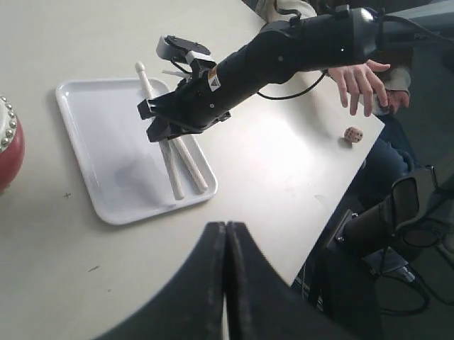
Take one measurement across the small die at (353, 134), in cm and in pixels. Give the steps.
True size ≈ 3.6 cm
Endpoints: (344, 134), (362, 134)
Size in the image = 362 − 344 = 18 px
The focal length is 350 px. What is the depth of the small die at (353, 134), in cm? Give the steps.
Distance from the camera = focal length × true size / size in the image = 350 × 3.6 / 18 = 70.0 cm
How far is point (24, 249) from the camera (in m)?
0.402
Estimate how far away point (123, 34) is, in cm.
66.3
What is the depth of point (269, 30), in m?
0.334
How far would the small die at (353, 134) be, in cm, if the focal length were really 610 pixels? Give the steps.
Distance from the camera = focal length × true size / size in the image = 610 × 3.6 / 18 = 122.0 cm
